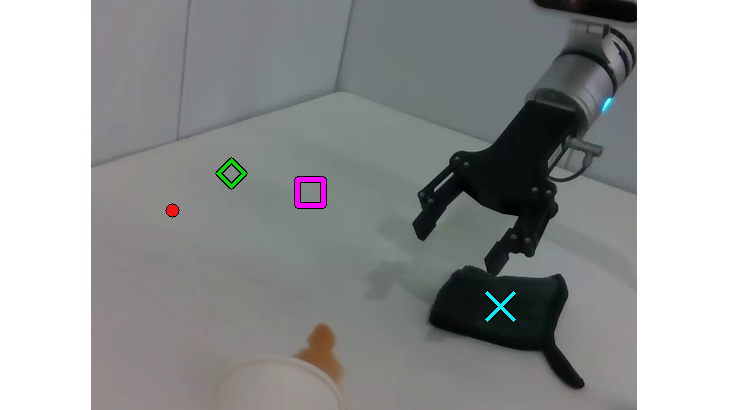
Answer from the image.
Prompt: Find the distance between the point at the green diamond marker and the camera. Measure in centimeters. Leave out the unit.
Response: 67.0

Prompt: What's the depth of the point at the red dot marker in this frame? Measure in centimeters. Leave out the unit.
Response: 57.2

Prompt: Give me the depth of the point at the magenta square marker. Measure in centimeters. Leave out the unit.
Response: 67.3

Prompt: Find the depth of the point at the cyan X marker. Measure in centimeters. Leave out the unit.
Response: 52.1

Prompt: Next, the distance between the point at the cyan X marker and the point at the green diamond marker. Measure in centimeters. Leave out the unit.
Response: 32.2

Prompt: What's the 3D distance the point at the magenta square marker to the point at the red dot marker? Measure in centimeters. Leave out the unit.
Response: 15.7

